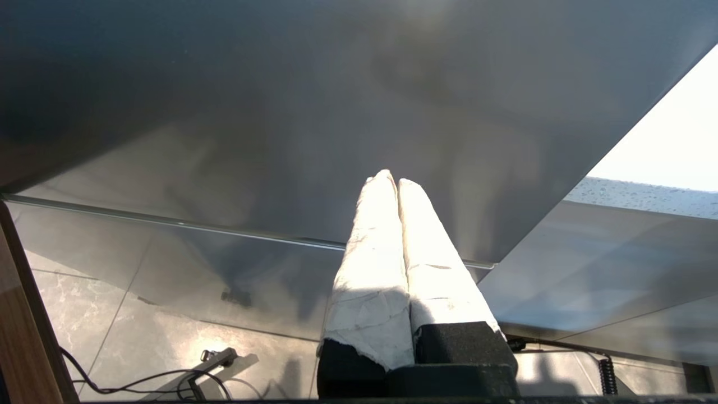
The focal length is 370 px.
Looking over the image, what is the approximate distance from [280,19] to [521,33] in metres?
0.11

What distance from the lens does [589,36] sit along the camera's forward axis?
0.501 ft

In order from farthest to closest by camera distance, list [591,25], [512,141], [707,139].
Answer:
[707,139]
[512,141]
[591,25]

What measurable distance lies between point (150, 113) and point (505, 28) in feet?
0.68

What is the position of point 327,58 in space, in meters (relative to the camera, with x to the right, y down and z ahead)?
(-0.016, -0.072, 0.176)

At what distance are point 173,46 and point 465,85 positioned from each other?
147 mm

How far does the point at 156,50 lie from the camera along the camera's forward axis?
0.605ft

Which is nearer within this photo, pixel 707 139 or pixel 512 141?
pixel 512 141

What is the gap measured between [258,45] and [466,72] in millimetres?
101

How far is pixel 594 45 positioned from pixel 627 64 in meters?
0.02

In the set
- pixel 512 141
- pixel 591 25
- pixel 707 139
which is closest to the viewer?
pixel 591 25

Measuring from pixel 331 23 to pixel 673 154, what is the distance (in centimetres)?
30.7

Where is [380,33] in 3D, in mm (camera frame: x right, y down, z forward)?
(9, -78, 162)

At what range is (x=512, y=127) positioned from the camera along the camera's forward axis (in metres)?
0.20

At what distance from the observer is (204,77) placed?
0.639 ft

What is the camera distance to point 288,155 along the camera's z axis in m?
0.24

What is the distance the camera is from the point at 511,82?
175 millimetres

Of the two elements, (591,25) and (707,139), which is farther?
(707,139)

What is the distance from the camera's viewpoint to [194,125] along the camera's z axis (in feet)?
0.75

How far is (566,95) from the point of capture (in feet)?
0.58

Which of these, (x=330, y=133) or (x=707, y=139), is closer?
(x=330, y=133)

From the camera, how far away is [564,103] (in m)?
0.18

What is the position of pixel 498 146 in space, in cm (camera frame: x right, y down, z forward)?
(8.1, -3.5, 21.0)
